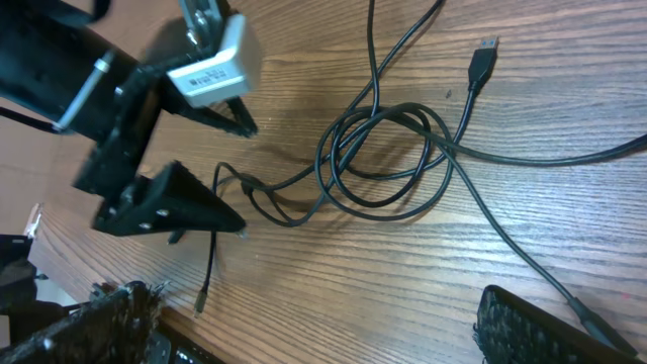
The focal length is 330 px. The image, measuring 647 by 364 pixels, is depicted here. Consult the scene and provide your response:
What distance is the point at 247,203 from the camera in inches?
15.45

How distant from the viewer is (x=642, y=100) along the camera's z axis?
0.684ft

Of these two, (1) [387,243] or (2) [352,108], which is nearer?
(1) [387,243]

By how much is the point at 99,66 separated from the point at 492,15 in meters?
0.291

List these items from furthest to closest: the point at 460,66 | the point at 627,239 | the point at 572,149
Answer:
the point at 460,66
the point at 572,149
the point at 627,239

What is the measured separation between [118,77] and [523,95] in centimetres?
27.5

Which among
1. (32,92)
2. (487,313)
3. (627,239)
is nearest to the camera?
(487,313)

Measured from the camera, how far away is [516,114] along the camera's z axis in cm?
24.8

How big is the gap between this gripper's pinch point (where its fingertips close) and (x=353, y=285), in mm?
212

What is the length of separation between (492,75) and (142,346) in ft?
0.944

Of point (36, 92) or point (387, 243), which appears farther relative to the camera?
point (387, 243)

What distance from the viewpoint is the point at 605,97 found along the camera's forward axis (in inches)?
8.64

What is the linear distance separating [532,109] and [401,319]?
0.627 feet

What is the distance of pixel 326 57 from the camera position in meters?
0.367

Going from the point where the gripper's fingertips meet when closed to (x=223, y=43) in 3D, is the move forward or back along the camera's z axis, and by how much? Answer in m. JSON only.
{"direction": "forward", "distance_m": 0.068}

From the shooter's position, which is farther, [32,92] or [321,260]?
[321,260]

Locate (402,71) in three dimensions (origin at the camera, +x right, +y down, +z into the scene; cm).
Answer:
(7.8, -10.3, 30.9)

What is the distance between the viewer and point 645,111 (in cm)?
20.7

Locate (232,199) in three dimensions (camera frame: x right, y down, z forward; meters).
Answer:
(-0.110, 0.024, 0.409)

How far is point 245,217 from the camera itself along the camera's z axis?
0.390m

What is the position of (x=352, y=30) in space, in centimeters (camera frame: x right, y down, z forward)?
(3.4, -16.1, 35.3)

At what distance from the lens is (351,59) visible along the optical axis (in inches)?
13.62

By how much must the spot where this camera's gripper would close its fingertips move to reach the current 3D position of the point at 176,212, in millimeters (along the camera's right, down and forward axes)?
(-87, -15, 103)

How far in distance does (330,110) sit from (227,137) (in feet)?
0.529

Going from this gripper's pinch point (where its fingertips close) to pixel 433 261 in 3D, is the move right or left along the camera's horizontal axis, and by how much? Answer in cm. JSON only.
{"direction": "right", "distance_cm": 9.0}

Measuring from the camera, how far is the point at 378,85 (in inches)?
11.96

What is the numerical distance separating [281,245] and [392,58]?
0.222 m
